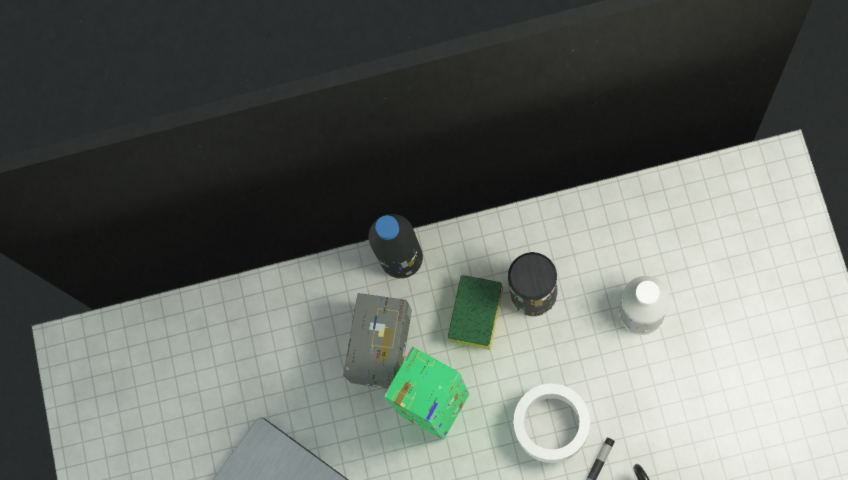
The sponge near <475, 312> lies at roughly 1.98 m from the camera.
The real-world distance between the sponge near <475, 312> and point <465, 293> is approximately 0.03 m.
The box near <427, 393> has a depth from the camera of 1.79 m.
